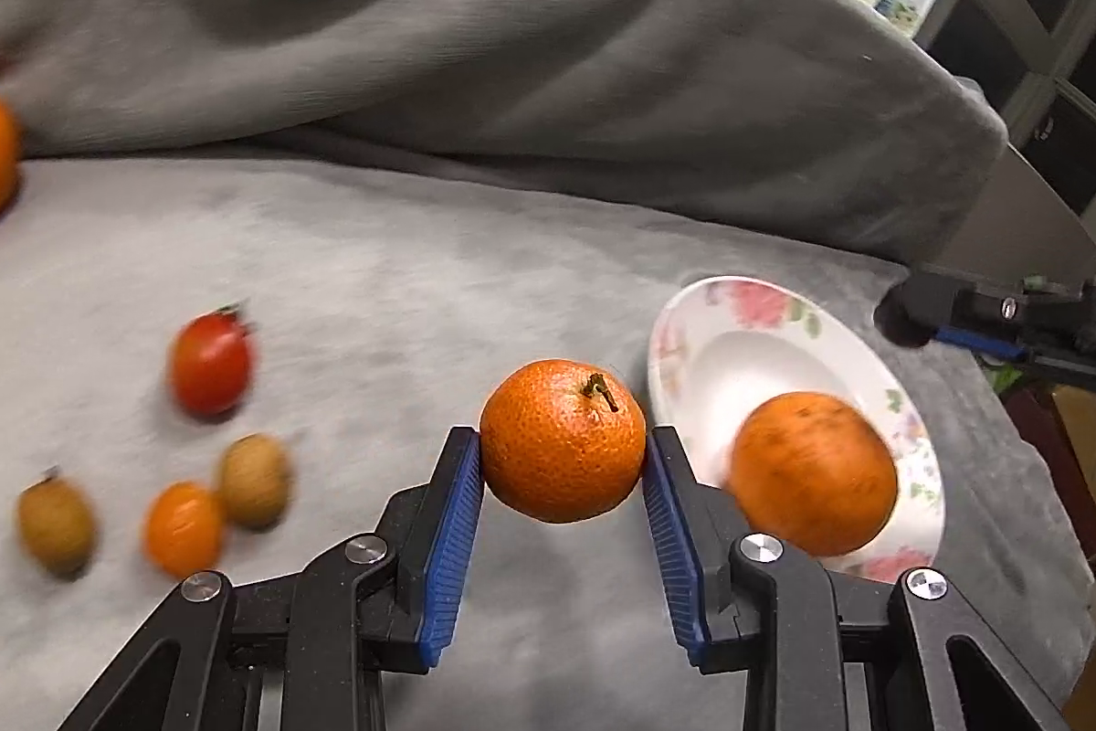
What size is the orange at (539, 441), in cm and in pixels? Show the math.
Real size ≈ 3.5 cm
Edges: (480, 441), (646, 441)
Size in the image = 646 − 480 = 166 px
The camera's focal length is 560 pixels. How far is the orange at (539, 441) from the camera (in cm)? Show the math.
Depth = focal length × real size ÷ size in the image = 560 × 3.5 ÷ 166 = 11.8 cm
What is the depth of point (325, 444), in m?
0.173
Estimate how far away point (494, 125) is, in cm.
29.7
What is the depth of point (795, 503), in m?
0.173
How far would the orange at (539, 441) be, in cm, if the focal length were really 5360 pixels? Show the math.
Depth = focal length × real size ÷ size in the image = 5360 × 3.5 ÷ 166 = 113.0 cm
